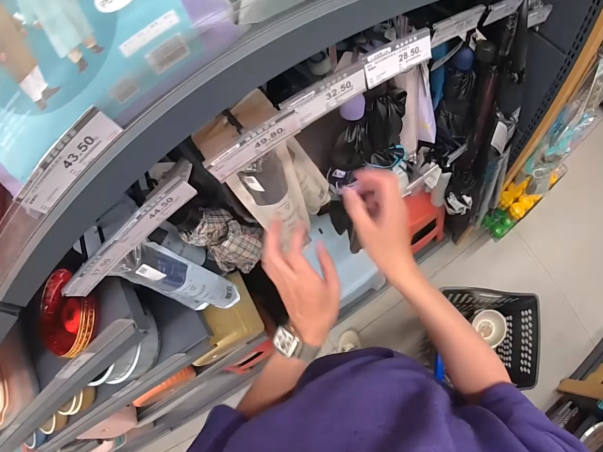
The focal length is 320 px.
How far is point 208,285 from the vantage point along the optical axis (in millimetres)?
535

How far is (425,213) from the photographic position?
42.40 inches

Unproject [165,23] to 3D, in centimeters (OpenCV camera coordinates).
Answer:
(-9.0, -13.1, 16.3)

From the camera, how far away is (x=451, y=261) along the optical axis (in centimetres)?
156.7

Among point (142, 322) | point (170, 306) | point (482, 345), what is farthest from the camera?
point (170, 306)

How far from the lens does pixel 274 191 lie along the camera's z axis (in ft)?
1.500

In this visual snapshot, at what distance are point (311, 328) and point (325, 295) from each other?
5.3 centimetres

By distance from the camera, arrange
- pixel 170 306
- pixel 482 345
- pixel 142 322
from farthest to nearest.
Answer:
1. pixel 170 306
2. pixel 142 322
3. pixel 482 345

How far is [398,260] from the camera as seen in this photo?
1.390 ft

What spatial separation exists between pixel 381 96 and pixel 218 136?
0.268 meters

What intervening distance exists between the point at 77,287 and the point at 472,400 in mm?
509

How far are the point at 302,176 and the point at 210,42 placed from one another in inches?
13.20

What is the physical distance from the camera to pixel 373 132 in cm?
51.7

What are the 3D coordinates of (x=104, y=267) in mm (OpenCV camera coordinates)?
(-222, 42, 308)

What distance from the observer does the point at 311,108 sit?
31.8 cm

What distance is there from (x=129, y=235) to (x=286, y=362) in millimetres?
279

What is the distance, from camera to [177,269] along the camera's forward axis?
462 mm

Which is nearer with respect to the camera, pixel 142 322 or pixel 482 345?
pixel 482 345

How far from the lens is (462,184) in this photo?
82.0 centimetres

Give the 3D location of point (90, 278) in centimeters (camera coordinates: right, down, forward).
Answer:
(-24.2, 5.5, 30.3)

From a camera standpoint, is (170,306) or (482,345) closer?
(482,345)

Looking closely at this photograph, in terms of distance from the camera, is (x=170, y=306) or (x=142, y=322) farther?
(x=170, y=306)

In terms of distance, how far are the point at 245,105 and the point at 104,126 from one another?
218 mm
